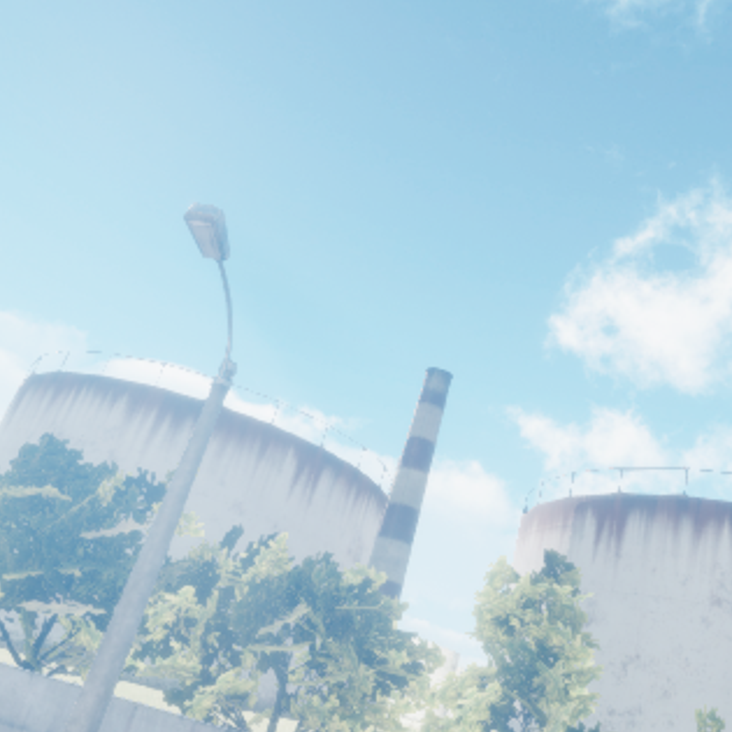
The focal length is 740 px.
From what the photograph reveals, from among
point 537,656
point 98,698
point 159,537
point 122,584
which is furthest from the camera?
point 122,584

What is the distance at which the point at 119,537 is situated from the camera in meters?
18.2

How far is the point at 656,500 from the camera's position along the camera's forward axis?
76810 millimetres

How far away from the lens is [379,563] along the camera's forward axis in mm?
74300

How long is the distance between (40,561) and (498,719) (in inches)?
438

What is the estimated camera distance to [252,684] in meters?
17.9

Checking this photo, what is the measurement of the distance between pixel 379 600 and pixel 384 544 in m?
58.5

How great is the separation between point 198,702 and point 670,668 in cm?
6454

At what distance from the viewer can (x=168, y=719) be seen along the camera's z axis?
14404 millimetres

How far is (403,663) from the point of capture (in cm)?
1922

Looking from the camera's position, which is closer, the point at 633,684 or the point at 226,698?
the point at 226,698

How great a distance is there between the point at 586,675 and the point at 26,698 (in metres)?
11.1

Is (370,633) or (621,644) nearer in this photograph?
(370,633)

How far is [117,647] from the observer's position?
10.3 metres

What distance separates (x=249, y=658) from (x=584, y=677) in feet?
30.1

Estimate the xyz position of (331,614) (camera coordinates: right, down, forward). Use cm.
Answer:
(-71, 614, 1847)

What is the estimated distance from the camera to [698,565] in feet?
234

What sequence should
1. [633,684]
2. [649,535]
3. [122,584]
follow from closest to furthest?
1. [122,584]
2. [633,684]
3. [649,535]

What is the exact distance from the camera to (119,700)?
580 inches

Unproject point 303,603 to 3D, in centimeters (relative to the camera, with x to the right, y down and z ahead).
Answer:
(-131, 553, 1750)

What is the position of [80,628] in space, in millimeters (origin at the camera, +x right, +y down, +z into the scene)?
(-6409, 6092, 17988)

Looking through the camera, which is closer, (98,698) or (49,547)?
(98,698)

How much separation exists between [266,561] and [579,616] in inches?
305
